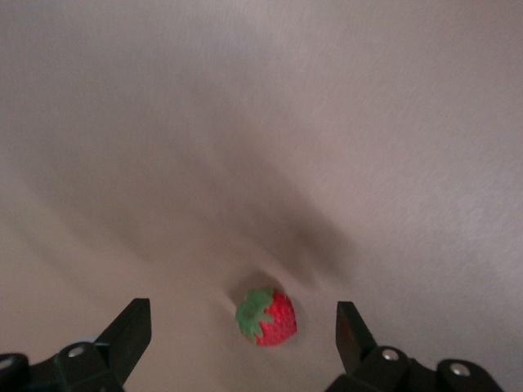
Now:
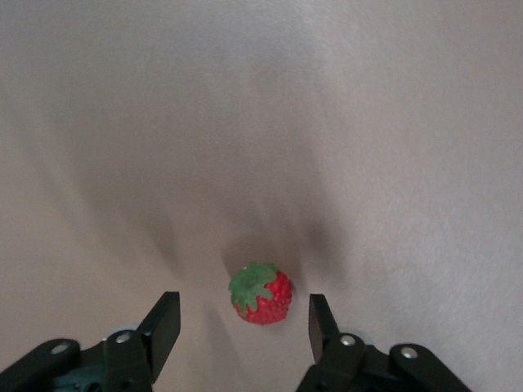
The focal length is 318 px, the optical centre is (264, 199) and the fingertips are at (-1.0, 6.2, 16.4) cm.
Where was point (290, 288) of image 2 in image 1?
[290, 305]
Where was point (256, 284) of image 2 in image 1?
[256, 312]
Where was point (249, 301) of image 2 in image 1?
[255, 329]
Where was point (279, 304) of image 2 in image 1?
[283, 323]
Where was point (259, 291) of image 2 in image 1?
[260, 318]
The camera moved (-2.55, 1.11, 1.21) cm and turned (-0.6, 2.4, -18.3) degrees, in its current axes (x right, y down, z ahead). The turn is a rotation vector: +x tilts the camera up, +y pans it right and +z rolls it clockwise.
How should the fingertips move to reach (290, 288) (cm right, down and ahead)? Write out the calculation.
In image 1: (290, 305)
Lens distortion: small
Corrected for the turn = (290, 305) rotated by (0.6, -2.4, 18.3) degrees = (243, 302)
Disparity in x = 243 - 290 = -47 px
Pixels from centre = 243 - 264 = -21 px
Depth = (focal length · move right - pixels from centre · move ahead) / disparity = (318 · (-2.55) - (-21) · 1.21) / (-47) = (-810.9 - (-25.41)) / (-47) = -785.49 / (-47) = 16.7 cm
Right of the camera = (x - centre x) · depth / focal length = (290 - 264) · 16.7 / 318 = 1.4 cm
Down from the camera = (y - centre y) · depth / focal length = (288 - 199) · 16.7 / 318 = 4.7 cm
From the fingertips = (right, down, depth) - fingertips = (1.4, 4.7, 16.7) - (-1.0, 6.2, 16.4) = (2.4, -1.5, 0.3) cm
Would the fingertips close on that exact spot? maybe
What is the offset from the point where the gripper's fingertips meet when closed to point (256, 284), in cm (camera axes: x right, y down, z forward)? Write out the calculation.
In image 1: (256, 312)
Lens distortion: small
Corrected for the turn = (256, 312) rotated by (0.6, -2.4, 18.3) degrees = (208, 298)
Disparity in x = 208 - 256 = -48 px
Pixels from centre = 208 - 264 = -56 px
Depth = (focal length · move right - pixels from centre · move ahead) / disparity = (318 · (-2.55) - (-56) · 1.21) / (-48) = (-810.9 - (-67.76)) / (-48) = -743.14 / (-48) = 15.5 cm
Right of the camera = (x - centre x) · depth / focal length = (256 - 264) · 15.5 / 318 = -0.4 cm
Down from the camera = (y - centre y) · depth / focal length = (284 - 199) · 15.5 / 318 = 4.1 cm
From the fingertips = (right, down, depth) - fingertips = (-0.4, 4.1, 15.5) - (-1.0, 6.2, 16.4) = (0.6, -2.1, -0.9) cm
Would the fingertips close on that exact spot? no
